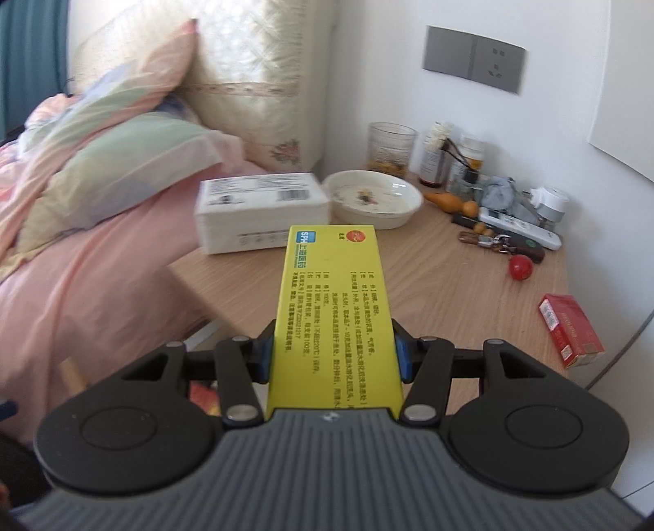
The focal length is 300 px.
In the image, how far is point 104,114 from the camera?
395mm

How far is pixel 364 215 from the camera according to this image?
353 mm

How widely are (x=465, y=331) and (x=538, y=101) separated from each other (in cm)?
40.0

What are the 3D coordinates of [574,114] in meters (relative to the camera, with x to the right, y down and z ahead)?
(0.392, -0.223, 0.333)

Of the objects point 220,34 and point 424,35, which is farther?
point 220,34

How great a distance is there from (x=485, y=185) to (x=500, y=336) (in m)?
0.28

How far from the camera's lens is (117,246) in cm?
33.7

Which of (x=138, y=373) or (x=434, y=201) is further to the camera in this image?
(x=434, y=201)

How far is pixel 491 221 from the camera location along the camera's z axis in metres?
0.39

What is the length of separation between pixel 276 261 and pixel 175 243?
0.602 ft

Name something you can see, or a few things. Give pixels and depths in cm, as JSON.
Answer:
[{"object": "yellow medicine box", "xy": [333, 311], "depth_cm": 12.0}]

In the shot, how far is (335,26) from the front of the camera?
1.578ft

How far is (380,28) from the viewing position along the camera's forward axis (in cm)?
44.5

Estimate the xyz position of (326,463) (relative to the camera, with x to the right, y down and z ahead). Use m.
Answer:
(-0.001, 0.038, 0.046)

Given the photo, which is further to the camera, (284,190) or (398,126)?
(398,126)

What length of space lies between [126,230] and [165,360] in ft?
1.22

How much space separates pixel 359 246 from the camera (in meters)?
0.15

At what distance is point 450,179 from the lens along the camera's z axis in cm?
47.5
